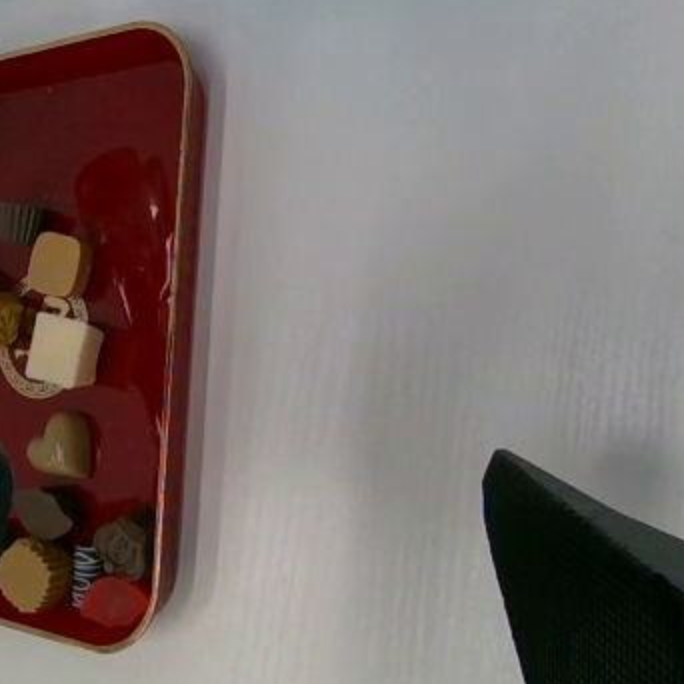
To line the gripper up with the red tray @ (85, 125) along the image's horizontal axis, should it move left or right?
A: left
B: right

A

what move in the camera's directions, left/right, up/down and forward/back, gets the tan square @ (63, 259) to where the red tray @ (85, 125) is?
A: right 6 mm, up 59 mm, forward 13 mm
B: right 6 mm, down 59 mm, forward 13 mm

A

